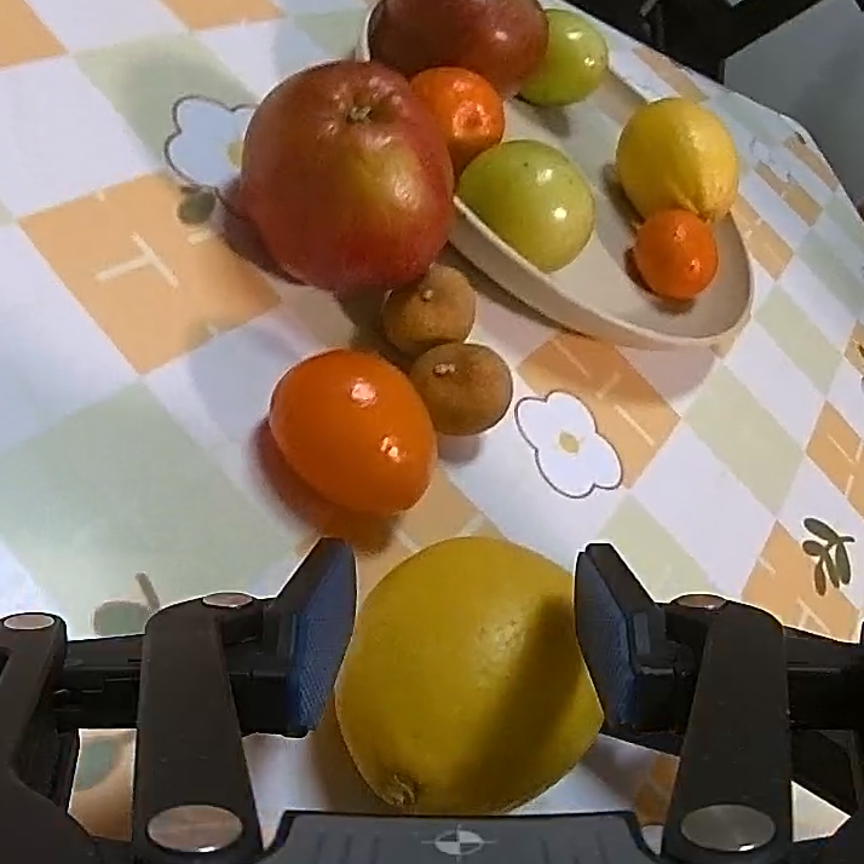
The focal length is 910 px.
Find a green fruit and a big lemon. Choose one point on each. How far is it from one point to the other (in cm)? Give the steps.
Green fruit: at (529, 194), depth ≈ 28.5 cm
Big lemon: at (677, 150), depth ≈ 36.7 cm
Gap in the image plane ≈ 7.7 cm
Depth gap = 36.7 - 28.5 = 8.2 cm
Total distance = √(gap in the image plane² + depth gap²) = √(7.7² + 8.2²) = 11.2 cm
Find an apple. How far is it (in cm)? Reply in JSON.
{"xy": [347, 166], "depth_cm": 22.2}
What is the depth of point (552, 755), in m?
0.147
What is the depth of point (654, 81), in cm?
54.3
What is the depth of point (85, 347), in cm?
20.5
